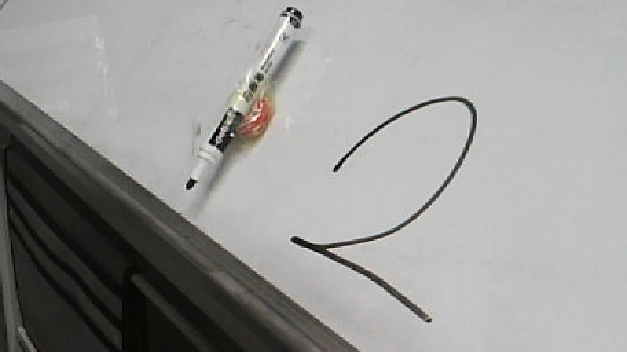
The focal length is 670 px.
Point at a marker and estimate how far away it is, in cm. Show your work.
Position in the image: (248, 92)
Endpoints: (188, 189), (297, 10)
Apparent span = sqrt((297 - 188)^2 + (189 - 10)^2) = 210 px
Actual span ≈ 13.4 cm
Depth = focal length * actual span / apparent span = 670 * 13.4 / 210 = 42.8 cm
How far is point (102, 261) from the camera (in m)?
0.662
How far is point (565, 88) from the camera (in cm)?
31.3
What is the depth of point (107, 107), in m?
0.578
